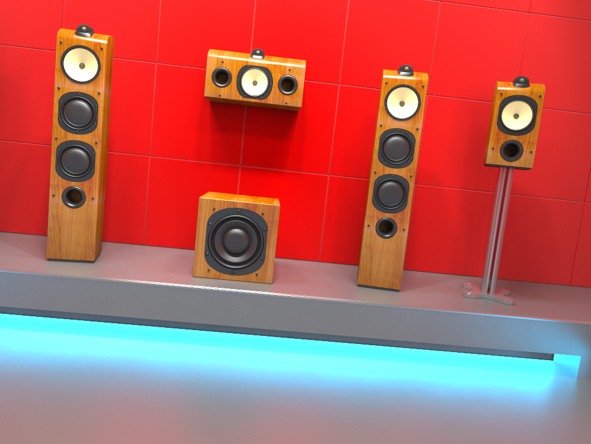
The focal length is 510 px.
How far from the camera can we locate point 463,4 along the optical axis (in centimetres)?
280

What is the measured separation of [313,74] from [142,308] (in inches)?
60.5

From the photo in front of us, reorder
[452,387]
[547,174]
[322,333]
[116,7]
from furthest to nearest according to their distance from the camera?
[547,174]
[116,7]
[322,333]
[452,387]

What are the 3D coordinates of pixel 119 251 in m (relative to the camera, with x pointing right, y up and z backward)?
(-0.92, -0.15, -2.67)

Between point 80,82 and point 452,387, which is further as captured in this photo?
point 80,82

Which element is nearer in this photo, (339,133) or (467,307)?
(467,307)

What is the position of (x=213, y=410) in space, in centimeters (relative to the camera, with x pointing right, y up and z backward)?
(-26, -60, -164)

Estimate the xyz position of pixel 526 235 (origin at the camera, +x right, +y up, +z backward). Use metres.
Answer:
(1.34, -0.08, -2.98)

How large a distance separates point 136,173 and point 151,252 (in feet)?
1.52

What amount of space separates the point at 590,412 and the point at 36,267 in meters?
2.28

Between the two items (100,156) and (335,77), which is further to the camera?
(335,77)

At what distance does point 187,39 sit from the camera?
9.02ft

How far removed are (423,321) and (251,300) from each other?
74 cm

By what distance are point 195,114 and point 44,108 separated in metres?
0.81

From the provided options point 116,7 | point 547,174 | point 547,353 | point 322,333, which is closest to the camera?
point 322,333

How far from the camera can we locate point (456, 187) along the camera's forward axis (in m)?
2.93

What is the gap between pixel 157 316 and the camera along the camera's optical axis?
2.13m

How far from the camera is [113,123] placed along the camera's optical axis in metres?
2.78

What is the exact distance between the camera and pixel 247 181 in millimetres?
2864

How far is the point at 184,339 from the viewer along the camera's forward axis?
2.22 metres

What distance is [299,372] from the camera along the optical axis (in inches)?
79.0

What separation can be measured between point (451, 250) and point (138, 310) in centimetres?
179

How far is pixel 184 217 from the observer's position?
2.87 m
